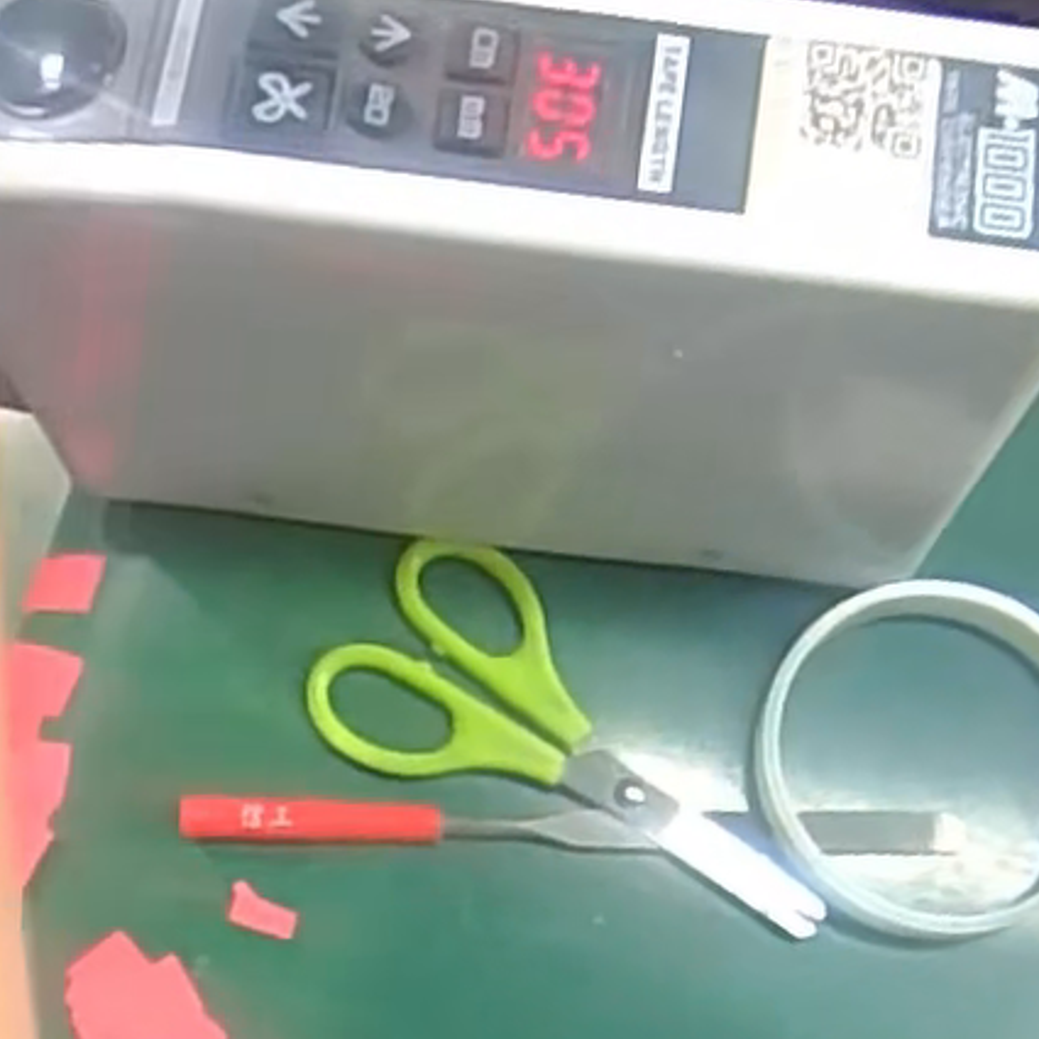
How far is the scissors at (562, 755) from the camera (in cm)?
37.8
